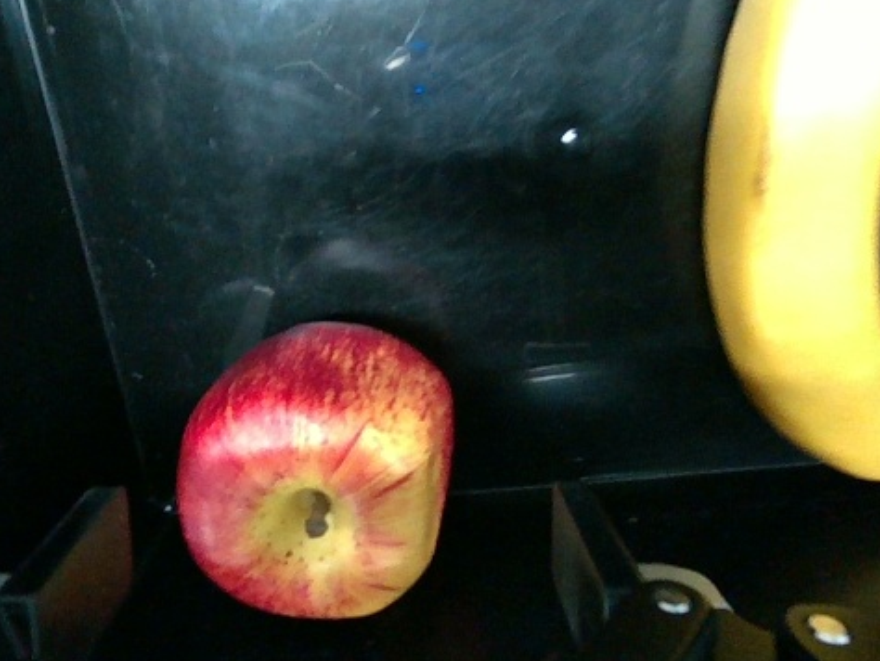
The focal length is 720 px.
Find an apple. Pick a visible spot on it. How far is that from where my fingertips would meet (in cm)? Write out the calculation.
Where the fingertips would meet: at (345, 501), depth ≈ 16.4 cm
Apple: at (316, 448), depth ≈ 16.2 cm
Ahead = object depth - fingertip depth = 16.2 - 16.4 = -0.2 cm
Right of the fingertips ≈ -0.6 cm
Down from the fingertips ≈ -1.3 cm
Straight-line distance = sqrt(ahead^2 + right^2 + down^2) = sqrt((-0.2)^2 + (-0.6)^2 + (-1.3)^2) = 1.4 cm
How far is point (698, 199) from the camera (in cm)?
20.5
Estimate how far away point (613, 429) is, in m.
0.226
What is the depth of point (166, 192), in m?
0.214
